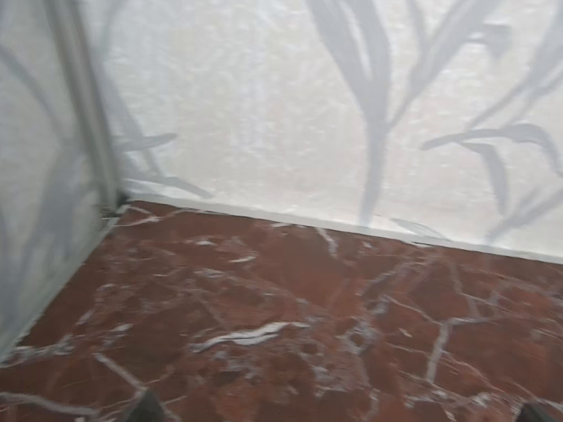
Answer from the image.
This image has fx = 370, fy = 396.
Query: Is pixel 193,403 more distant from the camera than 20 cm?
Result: Yes.
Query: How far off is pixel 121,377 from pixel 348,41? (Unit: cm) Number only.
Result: 41.5
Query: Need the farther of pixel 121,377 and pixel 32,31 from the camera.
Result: pixel 32,31
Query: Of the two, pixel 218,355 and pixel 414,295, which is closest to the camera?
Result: pixel 218,355
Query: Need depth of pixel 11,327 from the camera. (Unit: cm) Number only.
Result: 47.4
